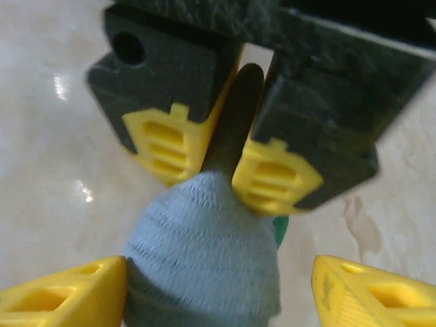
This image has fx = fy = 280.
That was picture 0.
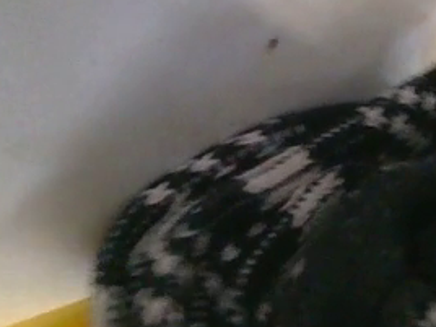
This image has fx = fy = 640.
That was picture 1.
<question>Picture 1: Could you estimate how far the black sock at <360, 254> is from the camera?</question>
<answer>6.7cm</answer>
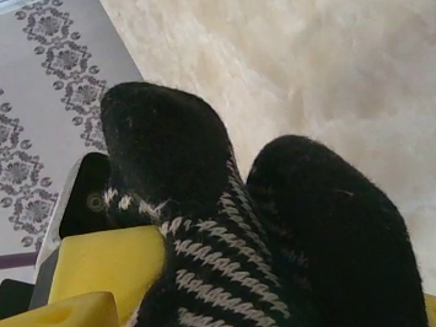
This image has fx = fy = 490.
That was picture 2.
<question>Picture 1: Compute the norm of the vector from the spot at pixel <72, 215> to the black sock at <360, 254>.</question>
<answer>3.6cm</answer>
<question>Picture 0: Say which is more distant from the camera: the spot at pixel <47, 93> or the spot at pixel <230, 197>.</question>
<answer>the spot at pixel <47, 93></answer>
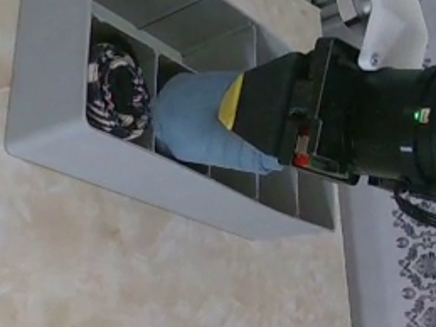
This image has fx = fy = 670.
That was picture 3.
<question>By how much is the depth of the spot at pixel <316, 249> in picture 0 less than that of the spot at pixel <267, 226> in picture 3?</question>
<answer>42.5cm</answer>
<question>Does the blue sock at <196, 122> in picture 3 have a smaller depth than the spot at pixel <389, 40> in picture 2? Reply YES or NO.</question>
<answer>NO</answer>
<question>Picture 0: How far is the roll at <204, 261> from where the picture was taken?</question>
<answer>8.1cm</answer>
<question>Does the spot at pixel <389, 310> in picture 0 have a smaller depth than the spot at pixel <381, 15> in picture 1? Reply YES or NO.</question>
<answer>YES</answer>
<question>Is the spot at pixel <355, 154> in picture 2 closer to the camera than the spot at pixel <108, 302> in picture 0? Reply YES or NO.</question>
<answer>NO</answer>
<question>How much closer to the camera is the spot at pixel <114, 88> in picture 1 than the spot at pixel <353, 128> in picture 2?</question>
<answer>21.4cm</answer>
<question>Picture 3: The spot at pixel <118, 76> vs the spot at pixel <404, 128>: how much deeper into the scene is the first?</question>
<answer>7.4cm</answer>
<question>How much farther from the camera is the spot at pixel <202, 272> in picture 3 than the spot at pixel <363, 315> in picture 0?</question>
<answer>51.0cm</answer>
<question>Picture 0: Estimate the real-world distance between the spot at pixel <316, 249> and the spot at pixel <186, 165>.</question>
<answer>11.7cm</answer>
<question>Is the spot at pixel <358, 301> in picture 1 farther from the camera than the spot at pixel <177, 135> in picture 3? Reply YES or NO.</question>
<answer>NO</answer>
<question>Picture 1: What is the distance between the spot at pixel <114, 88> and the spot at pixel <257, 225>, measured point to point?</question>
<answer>2.2cm</answer>
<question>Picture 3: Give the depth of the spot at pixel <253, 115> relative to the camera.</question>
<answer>37.6cm</answer>
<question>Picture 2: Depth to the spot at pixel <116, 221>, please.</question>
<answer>13.1cm</answer>
